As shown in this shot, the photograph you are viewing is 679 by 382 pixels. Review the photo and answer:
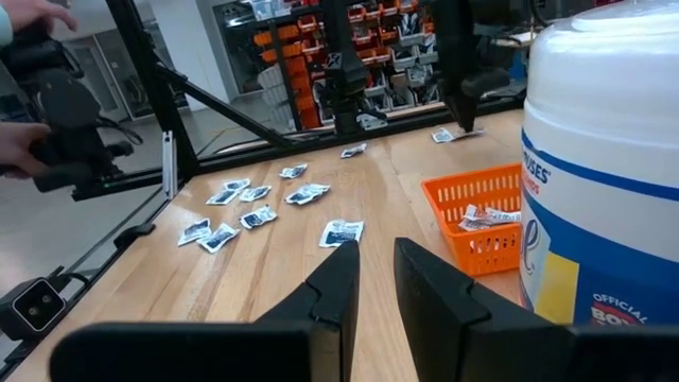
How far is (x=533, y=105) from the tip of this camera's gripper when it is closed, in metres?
0.074

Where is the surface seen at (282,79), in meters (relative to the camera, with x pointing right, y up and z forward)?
(-0.479, 0.978, 2.944)

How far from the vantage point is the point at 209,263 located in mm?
427

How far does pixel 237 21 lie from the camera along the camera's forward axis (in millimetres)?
4664

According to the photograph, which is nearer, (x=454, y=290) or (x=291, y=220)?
(x=454, y=290)

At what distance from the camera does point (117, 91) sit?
14.270 ft

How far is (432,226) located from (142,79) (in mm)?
614

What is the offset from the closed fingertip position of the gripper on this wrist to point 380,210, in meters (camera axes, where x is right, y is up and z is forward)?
(0.044, -0.005, 0.345)

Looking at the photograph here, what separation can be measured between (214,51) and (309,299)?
5346 mm

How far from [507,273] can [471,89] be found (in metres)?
0.256

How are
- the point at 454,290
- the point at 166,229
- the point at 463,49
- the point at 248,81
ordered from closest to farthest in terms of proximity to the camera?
1. the point at 454,290
2. the point at 463,49
3. the point at 166,229
4. the point at 248,81

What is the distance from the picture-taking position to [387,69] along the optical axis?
235.1cm

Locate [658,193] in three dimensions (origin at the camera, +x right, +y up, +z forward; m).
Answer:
(0.078, 0.000, 0.083)

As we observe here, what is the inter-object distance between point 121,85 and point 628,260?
5312 mm

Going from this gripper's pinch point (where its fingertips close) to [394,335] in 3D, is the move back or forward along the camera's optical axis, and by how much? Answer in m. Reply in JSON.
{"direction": "forward", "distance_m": 0.166}

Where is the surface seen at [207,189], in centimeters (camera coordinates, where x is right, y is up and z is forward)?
(-25.6, 0.7, 67.1)

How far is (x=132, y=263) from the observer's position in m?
0.466

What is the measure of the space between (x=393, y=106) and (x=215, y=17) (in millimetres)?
3438

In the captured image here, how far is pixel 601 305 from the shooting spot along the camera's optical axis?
0.352 feet

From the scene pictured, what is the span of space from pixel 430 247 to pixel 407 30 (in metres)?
2.180

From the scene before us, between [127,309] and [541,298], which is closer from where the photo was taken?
[541,298]

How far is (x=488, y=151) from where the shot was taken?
1.811 feet

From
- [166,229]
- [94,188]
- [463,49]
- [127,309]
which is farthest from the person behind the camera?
[94,188]

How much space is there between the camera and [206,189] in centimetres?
67.3

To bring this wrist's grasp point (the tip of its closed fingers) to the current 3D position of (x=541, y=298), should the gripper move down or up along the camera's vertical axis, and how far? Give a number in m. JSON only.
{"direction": "down", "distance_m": 0.022}

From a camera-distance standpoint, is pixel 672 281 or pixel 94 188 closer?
pixel 672 281

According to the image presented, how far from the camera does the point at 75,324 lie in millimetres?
372
